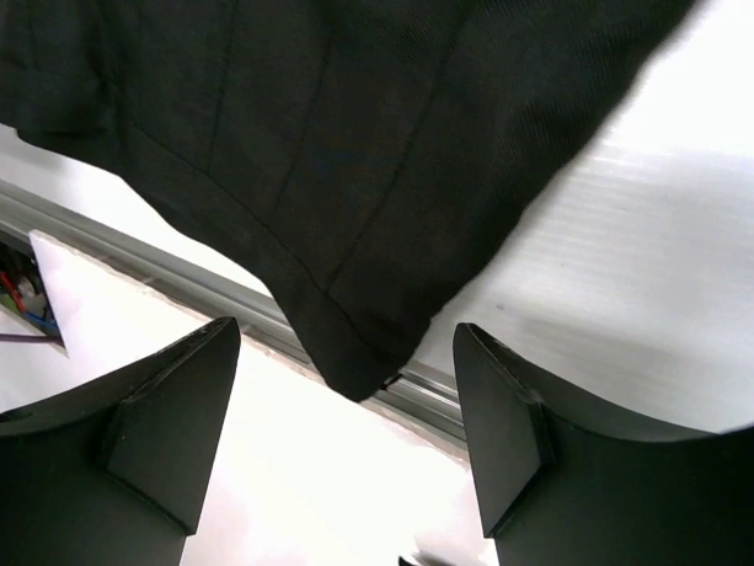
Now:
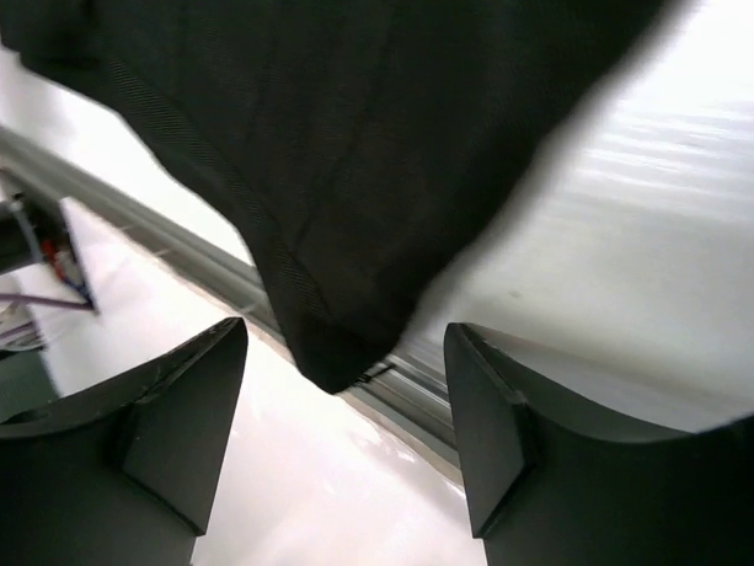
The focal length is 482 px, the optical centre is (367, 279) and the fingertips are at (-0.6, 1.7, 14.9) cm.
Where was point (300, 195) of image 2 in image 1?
[332, 245]
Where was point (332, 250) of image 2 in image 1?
[361, 287]
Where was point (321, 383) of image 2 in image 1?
[347, 393]
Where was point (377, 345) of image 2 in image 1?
[398, 358]
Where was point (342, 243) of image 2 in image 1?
[371, 281]
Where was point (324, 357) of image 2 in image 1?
[350, 372]
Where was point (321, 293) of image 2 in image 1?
[349, 321]
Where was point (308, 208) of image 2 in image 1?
[339, 256]
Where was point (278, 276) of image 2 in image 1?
[307, 310]
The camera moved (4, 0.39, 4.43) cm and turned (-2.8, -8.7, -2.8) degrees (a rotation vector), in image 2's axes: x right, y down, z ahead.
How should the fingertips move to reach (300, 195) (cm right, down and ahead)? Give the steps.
In image 1: (332, 245)
Lens distortion: small
Corrected for the turn = (332, 245) rotated by (2.8, 8.7, 2.8) degrees = (408, 221)
Parallax in x = 408 − 300 = 108 px
Pixels from centre = 408 − 367 = 41 px
Depth = (focal length × move right − pixels from centre × move ahead) ÷ parallax = (482 × 4 − 41 × 4.43) ÷ 108 = (1928 − 181.63) ÷ 108 = 1746.37 ÷ 108 = 16.2 cm
Right of the camera = (x − centre x) × depth ÷ focal length = (300 − 367) × 16.2 ÷ 482 = -2.3 cm
Down from the camera = (y − centre y) × depth ÷ focal length = (195 − 279) × 16.2 ÷ 482 = -2.8 cm
From the fingertips = (right, down, depth) − fingertips = (-2.3, -2.8, 16.2) − (-0.6, 1.7, 14.9) = (-1.7, -4.5, 1.3) cm
Is that point where the fingertips would close? no
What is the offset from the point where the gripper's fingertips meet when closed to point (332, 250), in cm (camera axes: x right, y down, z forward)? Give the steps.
In image 1: (361, 287)
Lens distortion: small
Corrected for the turn = (361, 287) rotated by (2.8, 8.7, 2.8) degrees = (435, 265)
Parallax in x = 435 − 332 = 103 px
Pixels from centre = 435 − 367 = 68 px
Depth = (focal length × move right − pixels from centre × move ahead) ÷ parallax = (482 × 4 − 68 × 4.43) ÷ 103 = (1928 − 301.24) ÷ 103 = 1626.76 ÷ 103 = 15.8 cm
Right of the camera = (x − centre x) × depth ÷ focal length = (332 − 367) × 15.8 ÷ 482 = -1.1 cm
Down from the camera = (y − centre y) × depth ÷ focal length = (250 − 279) × 15.8 ÷ 482 = -1.0 cm
From the fingertips = (right, down, depth) − fingertips = (-1.1, -1.0, 15.8) − (-0.6, 1.7, 14.9) = (-0.5, -2.7, 0.9) cm
Is that point where the fingertips would close? no
